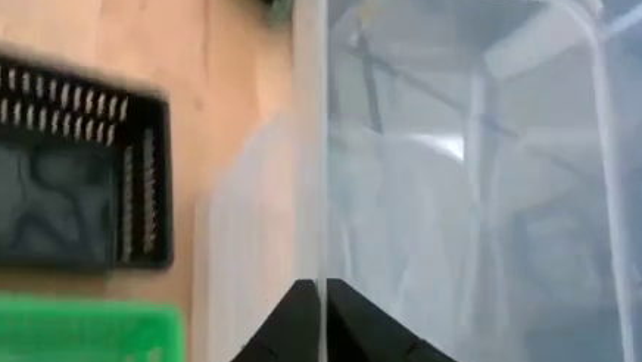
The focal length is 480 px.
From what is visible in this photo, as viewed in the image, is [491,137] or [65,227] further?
[65,227]

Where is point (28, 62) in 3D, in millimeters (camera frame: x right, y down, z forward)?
(-152, -62, 236)

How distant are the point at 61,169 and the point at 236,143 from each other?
0.141 metres

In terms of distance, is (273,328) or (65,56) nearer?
(273,328)

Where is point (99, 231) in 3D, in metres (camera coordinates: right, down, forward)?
(-0.135, 0.031, 0.275)

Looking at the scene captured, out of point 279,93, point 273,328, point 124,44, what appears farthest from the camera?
point 279,93

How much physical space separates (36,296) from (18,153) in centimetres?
8.5

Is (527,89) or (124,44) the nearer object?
(527,89)

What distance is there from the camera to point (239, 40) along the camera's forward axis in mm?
435

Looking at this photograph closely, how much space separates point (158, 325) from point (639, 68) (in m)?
0.242

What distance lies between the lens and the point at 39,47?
30.2 centimetres

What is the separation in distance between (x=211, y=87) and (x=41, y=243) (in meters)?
0.190

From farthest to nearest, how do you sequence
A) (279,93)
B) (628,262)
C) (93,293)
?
(279,93) > (93,293) > (628,262)

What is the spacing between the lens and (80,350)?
238 millimetres

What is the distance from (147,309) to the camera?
222 mm

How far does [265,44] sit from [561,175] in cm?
31.2

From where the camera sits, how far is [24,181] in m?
0.259

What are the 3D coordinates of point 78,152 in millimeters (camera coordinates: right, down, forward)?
(-153, -18, 287)

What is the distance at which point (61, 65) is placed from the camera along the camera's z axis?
0.805ft

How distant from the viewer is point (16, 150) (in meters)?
0.263

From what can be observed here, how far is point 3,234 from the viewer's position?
9.40 inches

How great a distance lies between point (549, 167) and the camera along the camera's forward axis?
0.730 ft

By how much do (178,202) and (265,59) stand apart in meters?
0.183
